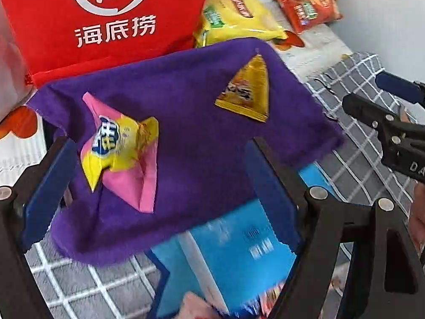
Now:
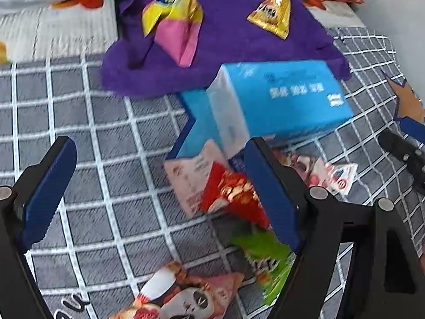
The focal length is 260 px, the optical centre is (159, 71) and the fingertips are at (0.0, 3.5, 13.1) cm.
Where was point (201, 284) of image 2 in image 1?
out of view
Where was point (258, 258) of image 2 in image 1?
out of view
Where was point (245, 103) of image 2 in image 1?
[218, 274]
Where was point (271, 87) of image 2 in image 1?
[252, 245]
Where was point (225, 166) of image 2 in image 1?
out of view
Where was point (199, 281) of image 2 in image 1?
out of view
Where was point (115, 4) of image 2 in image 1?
[46, 136]
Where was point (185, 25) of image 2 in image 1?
[136, 167]
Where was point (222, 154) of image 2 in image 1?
[203, 302]
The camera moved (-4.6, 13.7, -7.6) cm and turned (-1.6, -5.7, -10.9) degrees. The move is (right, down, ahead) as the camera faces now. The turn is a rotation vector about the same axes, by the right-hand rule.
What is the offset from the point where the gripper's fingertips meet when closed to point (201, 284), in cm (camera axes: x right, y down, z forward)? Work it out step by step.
In image 1: out of view, so can't triangulate
Depth ≈ 14.0 cm
Right of the camera ≈ 3.0 cm
Down from the camera ≈ 15.5 cm
Offset = (right, down, depth) - fingertips = (3.0, 15.5, 14.0) - (0.0, 3.5, 13.1) = (3.0, 12.0, 0.9) cm
Between the fingers? no
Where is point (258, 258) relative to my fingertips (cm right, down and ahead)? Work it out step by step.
In image 1: out of view, so can't triangulate
Depth ≈ 15.6 cm
Right of the camera ≈ 7.8 cm
Down from the camera ≈ 14.9 cm
Offset = (right, down, depth) - fingertips = (7.8, 14.9, 15.6) - (0.0, 3.5, 13.1) = (7.8, 11.4, 2.5) cm
Between the fingers? no
